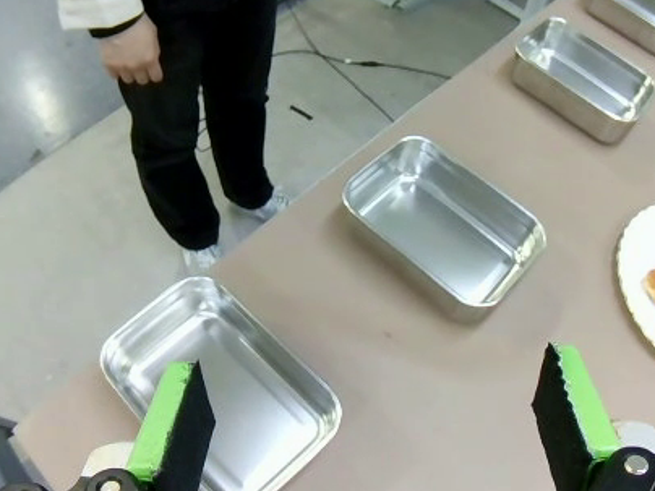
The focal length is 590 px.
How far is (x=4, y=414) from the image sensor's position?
4.382 feet

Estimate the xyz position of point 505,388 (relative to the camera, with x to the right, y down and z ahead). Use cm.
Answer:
(16.4, 13.4, 52.1)

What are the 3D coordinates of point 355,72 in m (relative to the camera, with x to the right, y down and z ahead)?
(0.101, -0.614, 2.022)

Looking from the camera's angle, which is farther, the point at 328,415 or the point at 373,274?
the point at 373,274

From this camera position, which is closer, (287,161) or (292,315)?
(292,315)

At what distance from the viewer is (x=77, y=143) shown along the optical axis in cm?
179.9

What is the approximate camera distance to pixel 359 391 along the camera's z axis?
514mm

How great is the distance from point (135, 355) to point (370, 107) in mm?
1588

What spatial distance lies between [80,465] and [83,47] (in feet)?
6.471

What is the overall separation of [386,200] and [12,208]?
1.481 metres

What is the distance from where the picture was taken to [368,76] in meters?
2.012

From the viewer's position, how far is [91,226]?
5.391ft

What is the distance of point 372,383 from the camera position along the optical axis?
518 millimetres

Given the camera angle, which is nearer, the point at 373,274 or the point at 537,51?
the point at 373,274

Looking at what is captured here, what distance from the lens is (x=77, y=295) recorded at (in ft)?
5.010

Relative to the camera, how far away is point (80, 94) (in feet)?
6.270

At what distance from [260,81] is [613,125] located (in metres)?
0.744

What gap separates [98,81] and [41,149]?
34.1 cm

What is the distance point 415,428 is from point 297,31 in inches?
74.92

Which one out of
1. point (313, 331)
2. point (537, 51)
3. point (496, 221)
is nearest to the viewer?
point (313, 331)

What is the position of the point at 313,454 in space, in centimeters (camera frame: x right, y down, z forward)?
(-1.1, 16.1, 43.5)

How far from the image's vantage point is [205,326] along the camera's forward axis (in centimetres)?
52.0

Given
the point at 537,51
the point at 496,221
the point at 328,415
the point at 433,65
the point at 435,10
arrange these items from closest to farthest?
the point at 328,415 < the point at 496,221 < the point at 537,51 < the point at 433,65 < the point at 435,10
